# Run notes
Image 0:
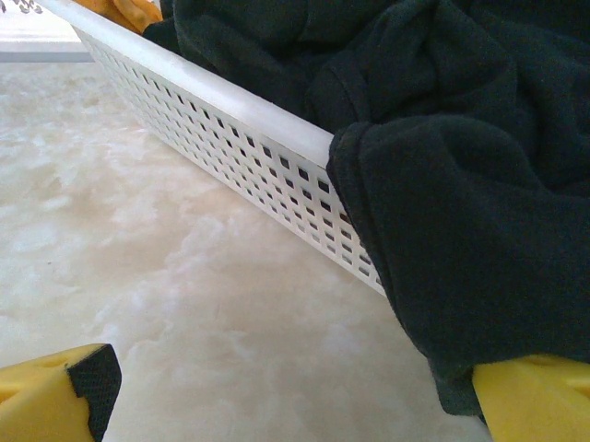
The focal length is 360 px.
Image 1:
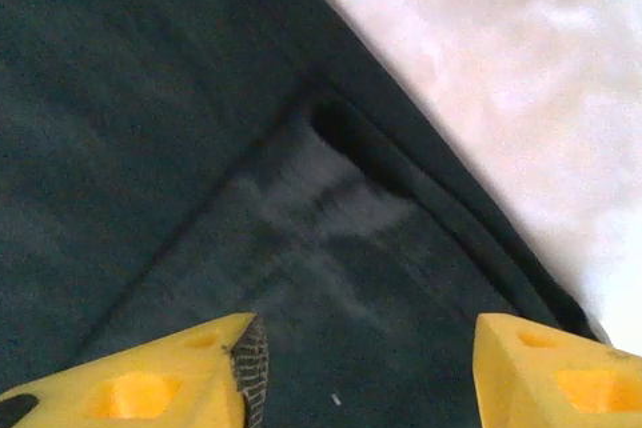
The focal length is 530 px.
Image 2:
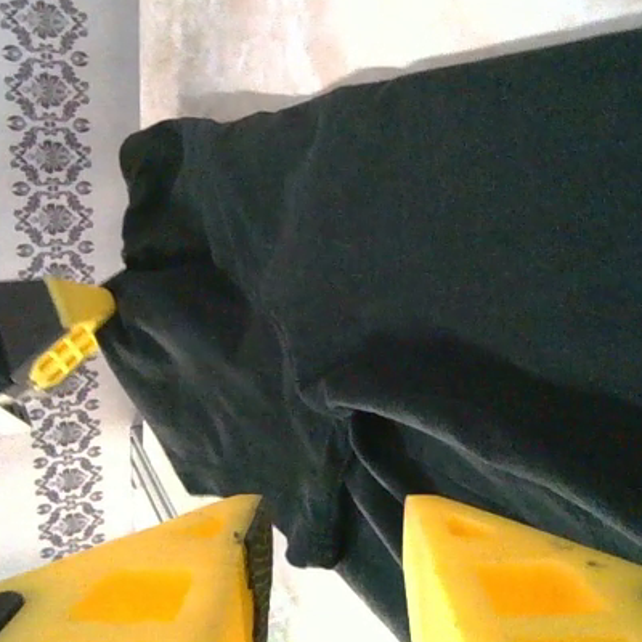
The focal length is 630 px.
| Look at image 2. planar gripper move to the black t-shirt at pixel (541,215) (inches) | 2.4 right, 0.4 up |
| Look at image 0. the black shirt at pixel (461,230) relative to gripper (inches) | 1.3 right, 1.6 up, 0.2 back |
